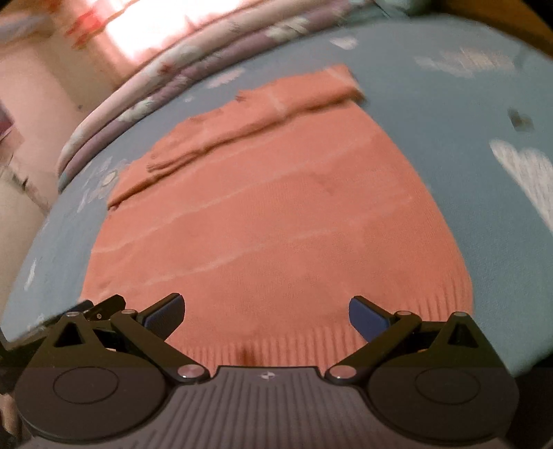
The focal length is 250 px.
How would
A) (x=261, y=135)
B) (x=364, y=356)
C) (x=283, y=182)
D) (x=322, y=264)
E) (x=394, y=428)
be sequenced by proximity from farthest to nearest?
(x=261, y=135)
(x=283, y=182)
(x=322, y=264)
(x=364, y=356)
(x=394, y=428)

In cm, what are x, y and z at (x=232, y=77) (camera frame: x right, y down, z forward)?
(-10.8, -49.6, 67.9)

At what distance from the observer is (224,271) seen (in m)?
0.227

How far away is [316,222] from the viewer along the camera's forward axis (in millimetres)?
214

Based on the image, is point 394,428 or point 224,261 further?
point 224,261

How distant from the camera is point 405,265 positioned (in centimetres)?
15.9

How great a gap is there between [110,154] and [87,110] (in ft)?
6.235

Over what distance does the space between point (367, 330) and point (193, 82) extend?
106.5cm

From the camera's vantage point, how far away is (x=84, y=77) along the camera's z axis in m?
1.731

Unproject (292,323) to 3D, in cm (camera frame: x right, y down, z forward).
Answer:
(1.8, 6.0, 17.4)

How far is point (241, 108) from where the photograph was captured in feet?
1.404

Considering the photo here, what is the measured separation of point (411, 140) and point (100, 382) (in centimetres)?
30.0

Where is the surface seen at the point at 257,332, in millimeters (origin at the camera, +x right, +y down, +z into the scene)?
(-7, 69, 180)

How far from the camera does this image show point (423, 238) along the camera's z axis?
16.1 cm

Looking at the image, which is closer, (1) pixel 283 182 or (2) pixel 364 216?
(2) pixel 364 216

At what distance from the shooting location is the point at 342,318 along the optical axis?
0.524 ft

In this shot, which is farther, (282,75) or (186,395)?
(282,75)

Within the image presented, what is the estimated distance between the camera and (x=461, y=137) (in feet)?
0.658

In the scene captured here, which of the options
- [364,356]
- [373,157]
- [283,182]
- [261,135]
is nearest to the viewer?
[364,356]

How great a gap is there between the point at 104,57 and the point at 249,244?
274.2 centimetres

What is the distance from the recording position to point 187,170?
0.381 meters

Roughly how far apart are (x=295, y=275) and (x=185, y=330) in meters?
0.107

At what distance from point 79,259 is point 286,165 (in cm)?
42.7
